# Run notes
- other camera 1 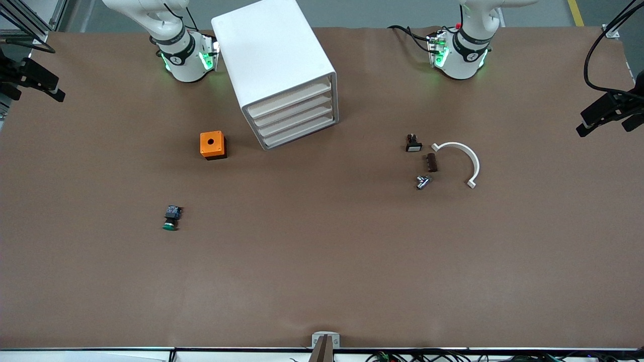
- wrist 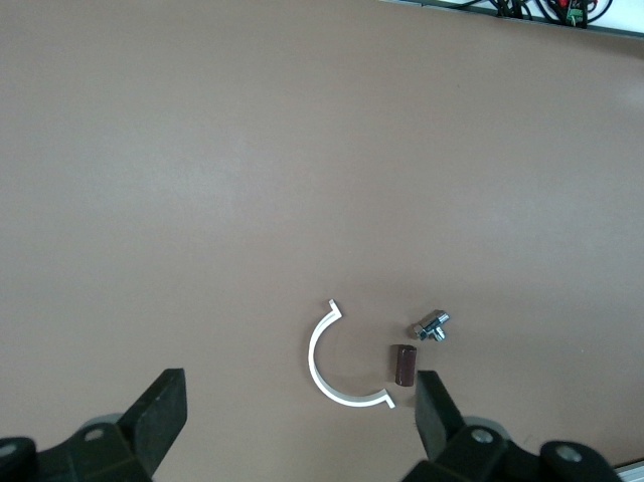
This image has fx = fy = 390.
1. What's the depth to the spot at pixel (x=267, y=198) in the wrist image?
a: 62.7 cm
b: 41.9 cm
a
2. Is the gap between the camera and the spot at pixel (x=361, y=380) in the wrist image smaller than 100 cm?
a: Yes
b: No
a
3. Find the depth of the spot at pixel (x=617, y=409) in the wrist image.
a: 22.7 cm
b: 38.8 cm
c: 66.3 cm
c
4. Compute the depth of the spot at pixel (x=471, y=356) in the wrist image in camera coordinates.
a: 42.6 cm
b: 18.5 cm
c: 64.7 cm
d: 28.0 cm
c
